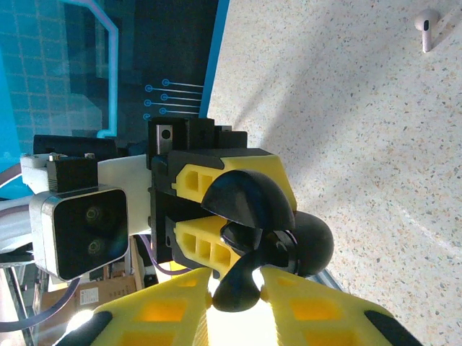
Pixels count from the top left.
Q: Would you say the white earbud is less than 20 centimetres from the gripper's fingertips? Reply YES or NO.
A: NO.
